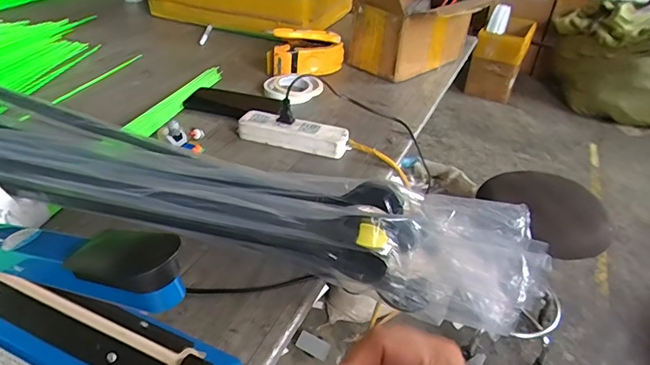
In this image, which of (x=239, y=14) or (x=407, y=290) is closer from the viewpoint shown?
(x=407, y=290)

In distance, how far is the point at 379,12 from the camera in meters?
0.849

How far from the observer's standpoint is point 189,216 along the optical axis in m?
0.485

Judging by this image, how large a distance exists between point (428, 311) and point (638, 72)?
1.375 metres

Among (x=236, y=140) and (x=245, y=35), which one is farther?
(x=245, y=35)

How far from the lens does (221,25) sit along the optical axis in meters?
1.076

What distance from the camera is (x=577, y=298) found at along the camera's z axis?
1.311 metres

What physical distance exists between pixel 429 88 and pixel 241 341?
0.633 meters

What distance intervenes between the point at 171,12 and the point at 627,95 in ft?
4.650

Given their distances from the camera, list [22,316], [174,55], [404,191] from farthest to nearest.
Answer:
[174,55], [404,191], [22,316]

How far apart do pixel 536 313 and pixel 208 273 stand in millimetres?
1081

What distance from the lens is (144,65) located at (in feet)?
2.969

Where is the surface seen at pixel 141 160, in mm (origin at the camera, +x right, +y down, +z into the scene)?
(-232, -27, 574)

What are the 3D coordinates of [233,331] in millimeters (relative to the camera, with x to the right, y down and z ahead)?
(-87, 141, 430)

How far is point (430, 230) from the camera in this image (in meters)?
0.487

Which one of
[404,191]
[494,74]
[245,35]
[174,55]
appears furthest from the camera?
[494,74]

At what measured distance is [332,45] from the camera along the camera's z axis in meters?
0.907

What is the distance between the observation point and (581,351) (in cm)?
120.0

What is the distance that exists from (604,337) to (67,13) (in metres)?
1.637

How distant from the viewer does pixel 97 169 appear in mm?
537

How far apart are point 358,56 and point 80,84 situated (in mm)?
530

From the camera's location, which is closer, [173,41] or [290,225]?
[290,225]

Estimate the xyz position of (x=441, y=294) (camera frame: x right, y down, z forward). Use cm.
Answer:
(11.9, 11.5, 46.6)
